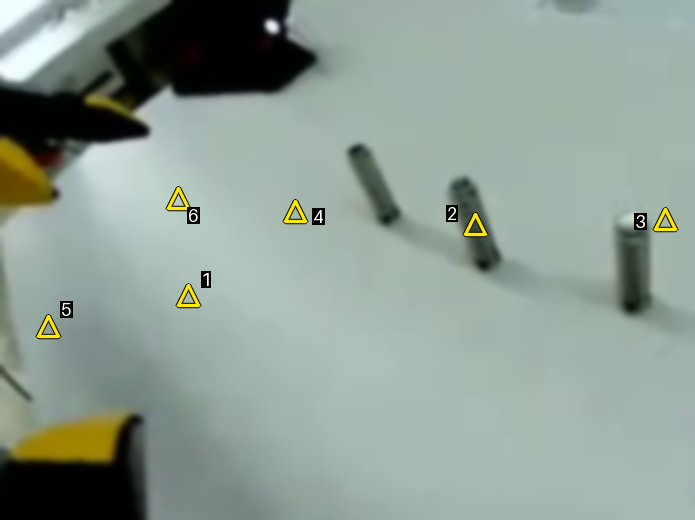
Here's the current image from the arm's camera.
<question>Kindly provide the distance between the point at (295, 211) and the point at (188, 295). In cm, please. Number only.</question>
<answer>10.0</answer>
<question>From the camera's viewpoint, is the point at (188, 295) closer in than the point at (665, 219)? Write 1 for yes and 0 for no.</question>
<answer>0</answer>
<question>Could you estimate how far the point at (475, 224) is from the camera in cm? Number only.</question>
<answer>27.1</answer>
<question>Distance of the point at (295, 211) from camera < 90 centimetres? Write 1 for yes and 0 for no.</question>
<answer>1</answer>
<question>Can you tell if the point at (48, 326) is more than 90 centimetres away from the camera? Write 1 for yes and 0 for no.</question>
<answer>0</answer>
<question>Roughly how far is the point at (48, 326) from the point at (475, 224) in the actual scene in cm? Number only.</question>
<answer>38.1</answer>
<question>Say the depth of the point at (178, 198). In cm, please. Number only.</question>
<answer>49.4</answer>
